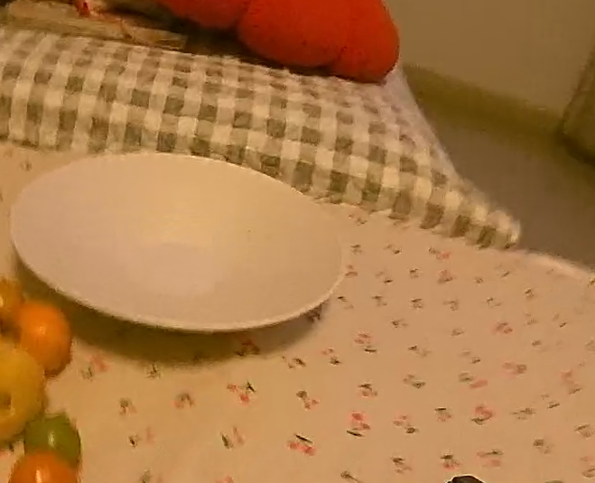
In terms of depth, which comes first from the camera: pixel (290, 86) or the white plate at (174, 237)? The closer one is the white plate at (174, 237).
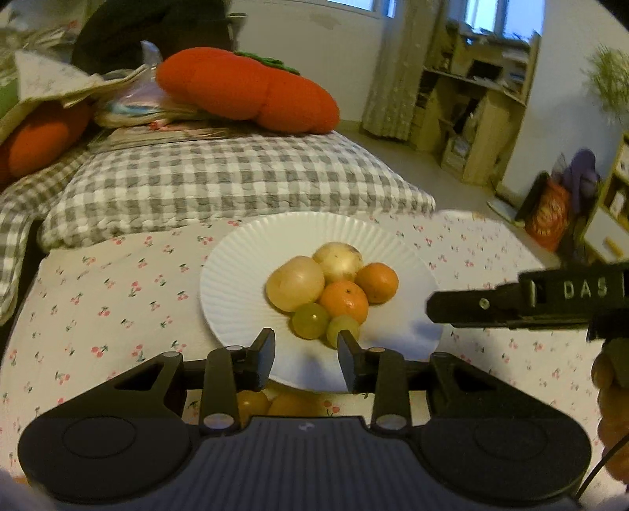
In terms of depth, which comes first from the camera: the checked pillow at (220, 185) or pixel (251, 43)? The closer one is the checked pillow at (220, 185).
